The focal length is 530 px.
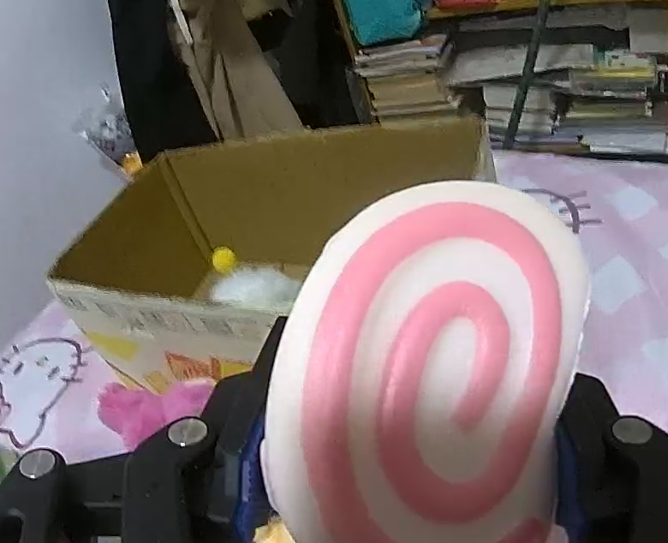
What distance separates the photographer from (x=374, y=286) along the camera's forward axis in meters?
0.079

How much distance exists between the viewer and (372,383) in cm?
7.5

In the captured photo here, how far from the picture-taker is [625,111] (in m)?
0.913

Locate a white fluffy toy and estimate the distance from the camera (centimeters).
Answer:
(250,287), 32.5 centimeters

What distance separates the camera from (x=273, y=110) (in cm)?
115.7

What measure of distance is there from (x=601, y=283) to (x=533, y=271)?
0.845 ft

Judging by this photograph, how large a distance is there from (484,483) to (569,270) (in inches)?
1.52

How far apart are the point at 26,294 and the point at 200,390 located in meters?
1.155

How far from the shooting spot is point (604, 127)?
955mm

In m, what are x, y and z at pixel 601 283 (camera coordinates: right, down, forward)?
(0.166, 0.012, 0.302)

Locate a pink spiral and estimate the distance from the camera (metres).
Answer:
(430, 398), 0.077 metres

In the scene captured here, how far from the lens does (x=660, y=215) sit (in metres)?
0.330

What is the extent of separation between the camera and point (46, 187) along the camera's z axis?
115.5cm

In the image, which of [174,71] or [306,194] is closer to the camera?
[306,194]

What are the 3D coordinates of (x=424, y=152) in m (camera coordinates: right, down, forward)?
(0.052, -0.069, 0.299)

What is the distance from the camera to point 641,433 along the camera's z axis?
0.071 meters

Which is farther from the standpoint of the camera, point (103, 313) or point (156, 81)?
point (156, 81)

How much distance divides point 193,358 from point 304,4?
1.085 meters

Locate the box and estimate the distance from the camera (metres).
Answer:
[276, 227], 0.387 metres
